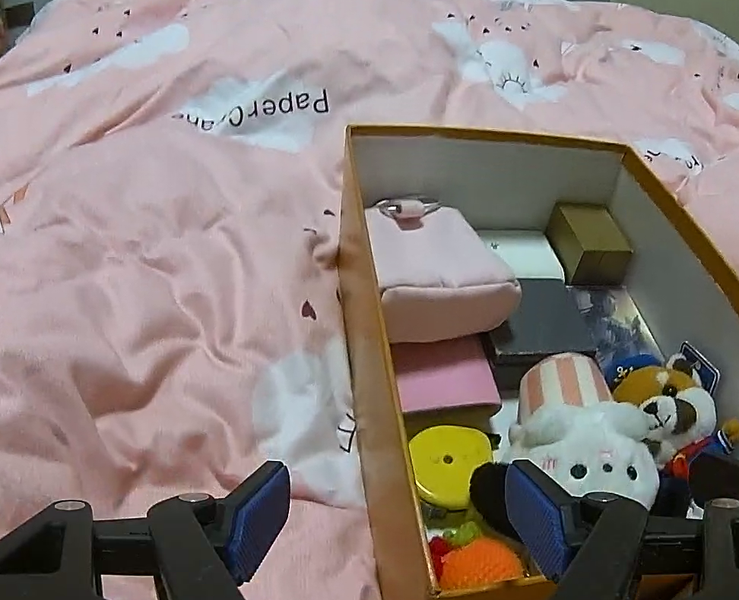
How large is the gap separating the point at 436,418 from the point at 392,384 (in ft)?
0.383

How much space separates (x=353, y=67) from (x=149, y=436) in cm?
42.2

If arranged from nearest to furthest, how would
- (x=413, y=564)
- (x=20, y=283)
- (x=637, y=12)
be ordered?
1. (x=413, y=564)
2. (x=20, y=283)
3. (x=637, y=12)

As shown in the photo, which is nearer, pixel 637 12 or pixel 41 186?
pixel 41 186

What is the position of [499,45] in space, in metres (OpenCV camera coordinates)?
(0.163, -0.332, 0.673)

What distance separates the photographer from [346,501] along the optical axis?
0.897ft

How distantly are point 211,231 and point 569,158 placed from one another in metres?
0.253

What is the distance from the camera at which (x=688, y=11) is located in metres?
1.831

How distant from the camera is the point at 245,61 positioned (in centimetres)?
55.0

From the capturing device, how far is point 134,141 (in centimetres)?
42.9

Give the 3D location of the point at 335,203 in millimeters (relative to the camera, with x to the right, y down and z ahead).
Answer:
(-29, -81, 476)

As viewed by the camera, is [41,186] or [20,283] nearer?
[20,283]

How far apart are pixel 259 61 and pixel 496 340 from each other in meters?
0.400

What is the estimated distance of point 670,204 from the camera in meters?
0.323

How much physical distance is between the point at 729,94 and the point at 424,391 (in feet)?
2.593

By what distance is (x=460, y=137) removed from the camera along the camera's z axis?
357 millimetres

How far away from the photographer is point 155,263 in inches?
13.28

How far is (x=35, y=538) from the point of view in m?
0.076

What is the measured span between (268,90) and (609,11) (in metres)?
0.932

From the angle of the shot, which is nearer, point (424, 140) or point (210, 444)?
point (210, 444)

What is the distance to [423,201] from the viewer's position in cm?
38.0

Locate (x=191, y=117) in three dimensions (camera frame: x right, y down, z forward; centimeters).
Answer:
(-17.7, -18.3, 52.7)

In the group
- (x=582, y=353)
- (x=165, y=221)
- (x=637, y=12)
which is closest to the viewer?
(x=582, y=353)
